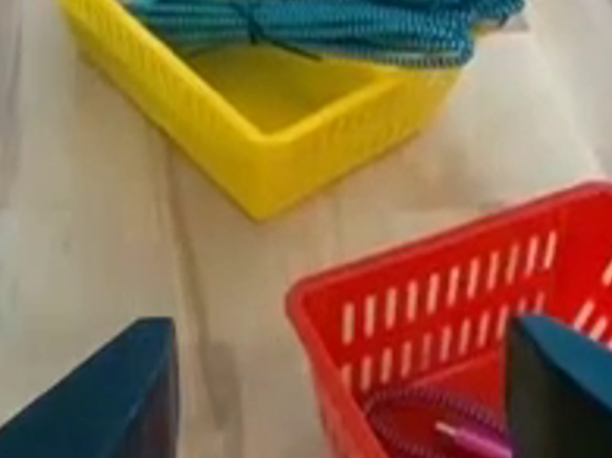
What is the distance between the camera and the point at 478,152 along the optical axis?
15.63 inches

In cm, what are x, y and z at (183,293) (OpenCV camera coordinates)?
(-4.1, 2.1, 34.3)

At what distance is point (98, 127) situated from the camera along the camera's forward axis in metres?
0.390

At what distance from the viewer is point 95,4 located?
366mm

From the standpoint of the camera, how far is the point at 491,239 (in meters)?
0.298

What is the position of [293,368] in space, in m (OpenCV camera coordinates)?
(-0.004, 0.044, 0.327)

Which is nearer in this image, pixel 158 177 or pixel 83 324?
pixel 83 324

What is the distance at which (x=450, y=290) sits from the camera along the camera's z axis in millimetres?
303

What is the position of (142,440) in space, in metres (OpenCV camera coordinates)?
(-0.013, 0.017, 0.083)

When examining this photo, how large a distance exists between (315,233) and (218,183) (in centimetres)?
4.0

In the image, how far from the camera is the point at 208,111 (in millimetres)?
339

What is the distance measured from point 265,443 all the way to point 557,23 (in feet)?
0.810

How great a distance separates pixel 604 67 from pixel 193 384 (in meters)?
0.232

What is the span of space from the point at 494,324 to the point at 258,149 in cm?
9.2

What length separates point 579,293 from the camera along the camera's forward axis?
1.065 feet

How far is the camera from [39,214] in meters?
0.359

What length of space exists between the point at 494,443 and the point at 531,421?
0.618 feet

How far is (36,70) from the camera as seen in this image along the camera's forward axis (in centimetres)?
40.8

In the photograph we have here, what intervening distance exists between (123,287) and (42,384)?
0.044m
